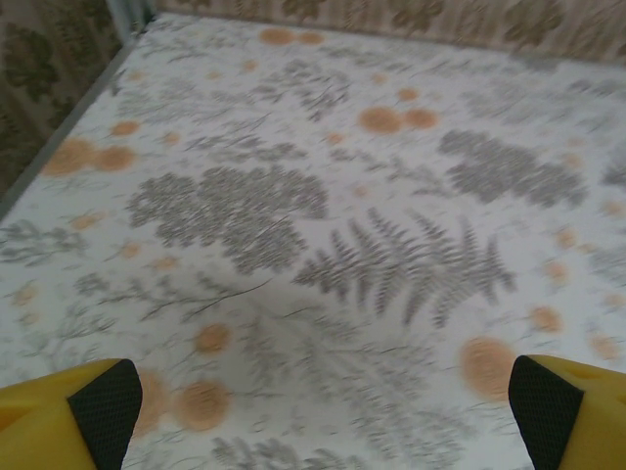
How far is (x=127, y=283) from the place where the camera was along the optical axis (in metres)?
0.259

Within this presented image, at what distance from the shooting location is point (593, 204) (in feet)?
1.048

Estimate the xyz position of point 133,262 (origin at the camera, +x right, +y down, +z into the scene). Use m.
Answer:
(-0.130, 0.019, 0.269)

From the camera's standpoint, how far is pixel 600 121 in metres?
0.384

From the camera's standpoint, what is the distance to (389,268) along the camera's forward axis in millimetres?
275

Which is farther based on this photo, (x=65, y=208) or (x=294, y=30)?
(x=294, y=30)

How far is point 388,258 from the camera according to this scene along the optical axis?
0.280 metres

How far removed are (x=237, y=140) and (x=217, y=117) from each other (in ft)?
0.129

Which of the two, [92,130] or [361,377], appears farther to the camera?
[92,130]

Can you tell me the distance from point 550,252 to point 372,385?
0.577ft

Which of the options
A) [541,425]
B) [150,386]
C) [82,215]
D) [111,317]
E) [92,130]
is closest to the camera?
[541,425]

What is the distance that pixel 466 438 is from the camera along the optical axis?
21.4 cm

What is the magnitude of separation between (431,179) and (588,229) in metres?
0.130

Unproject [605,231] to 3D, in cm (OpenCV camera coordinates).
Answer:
(23.3, -0.3, 30.3)

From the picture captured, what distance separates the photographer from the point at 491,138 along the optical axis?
362mm

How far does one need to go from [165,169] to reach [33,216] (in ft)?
0.338

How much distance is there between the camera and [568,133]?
0.371 meters

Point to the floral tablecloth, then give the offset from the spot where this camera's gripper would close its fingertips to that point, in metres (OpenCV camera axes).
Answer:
(324, 245), offset (0.004, -0.027, 0.191)
